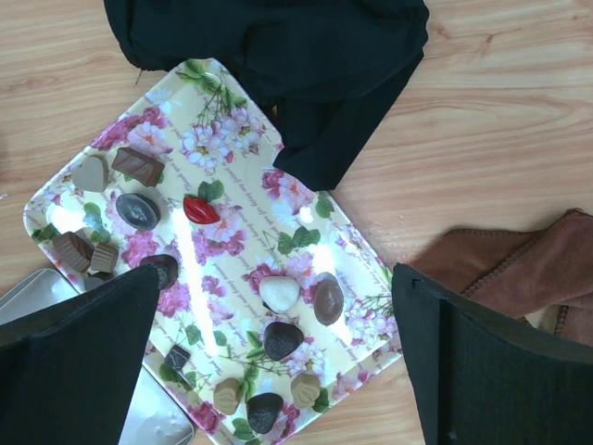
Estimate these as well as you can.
After a 3 cm push forward along its pointing axis, is the end effector still shy of the chocolate located at (282,340)?
yes
Tell me the gap between the fingertips and the flower-print tray located at (309,241). (in cm)
Something like 18.7 cm.
